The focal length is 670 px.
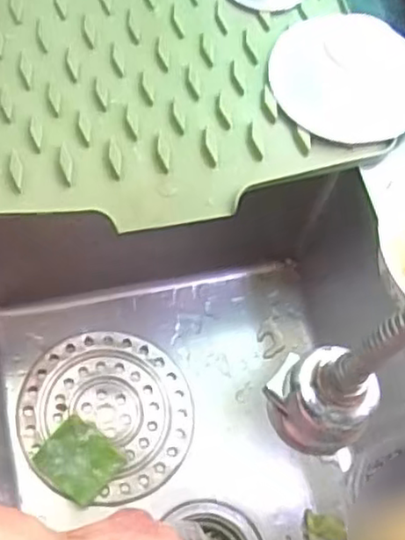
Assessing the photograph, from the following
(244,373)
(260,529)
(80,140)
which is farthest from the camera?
(244,373)

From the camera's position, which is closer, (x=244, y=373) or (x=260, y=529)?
(x=260, y=529)

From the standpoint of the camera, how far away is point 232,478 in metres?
0.64

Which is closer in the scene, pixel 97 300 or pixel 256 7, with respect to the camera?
pixel 256 7

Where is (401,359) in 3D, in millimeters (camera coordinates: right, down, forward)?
(156, 72, 541)

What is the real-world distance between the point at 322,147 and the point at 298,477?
0.31 m

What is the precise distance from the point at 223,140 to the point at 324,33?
0.390 ft

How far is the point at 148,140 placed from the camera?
0.57 m

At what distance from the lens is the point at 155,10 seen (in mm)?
622

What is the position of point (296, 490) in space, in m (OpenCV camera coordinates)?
(0.090, 0.213, 0.641)

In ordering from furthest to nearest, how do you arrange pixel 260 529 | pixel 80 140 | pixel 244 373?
pixel 244 373 > pixel 260 529 > pixel 80 140

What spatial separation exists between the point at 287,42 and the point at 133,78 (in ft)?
0.45

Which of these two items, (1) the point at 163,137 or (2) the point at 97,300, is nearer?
(1) the point at 163,137

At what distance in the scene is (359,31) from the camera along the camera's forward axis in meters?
0.58

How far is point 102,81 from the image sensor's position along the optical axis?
0.58 meters

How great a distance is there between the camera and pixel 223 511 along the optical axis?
63.0 cm

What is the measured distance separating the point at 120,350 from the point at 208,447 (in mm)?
131

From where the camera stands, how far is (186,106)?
581 millimetres

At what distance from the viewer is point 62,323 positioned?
0.68 metres

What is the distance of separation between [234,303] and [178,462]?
0.18 meters

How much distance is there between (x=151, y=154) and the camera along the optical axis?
56.6cm

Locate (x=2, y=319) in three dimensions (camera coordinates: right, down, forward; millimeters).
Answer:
(-205, 50, 670)

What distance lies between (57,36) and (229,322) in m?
0.32
